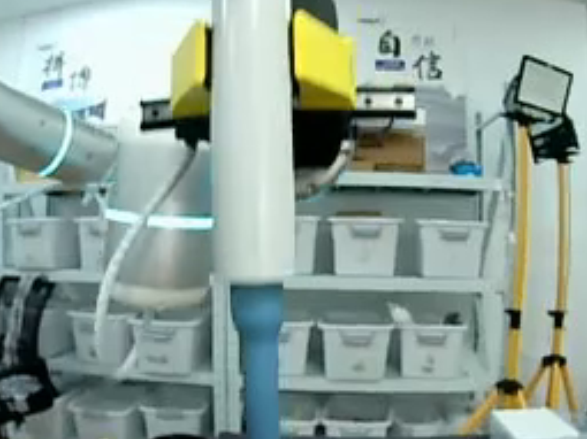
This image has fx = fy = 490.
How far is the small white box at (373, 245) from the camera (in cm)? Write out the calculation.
Real span ≈ 25.0 cm
Edge pixels: (334, 245), (397, 245)
Span in the image = 397 - 334 = 63 px
Depth = focal length * real span / span in the image = 490 * 25.0 / 63 = 194.4 cm
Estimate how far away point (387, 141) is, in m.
2.115
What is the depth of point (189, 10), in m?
2.449
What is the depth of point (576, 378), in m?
2.314
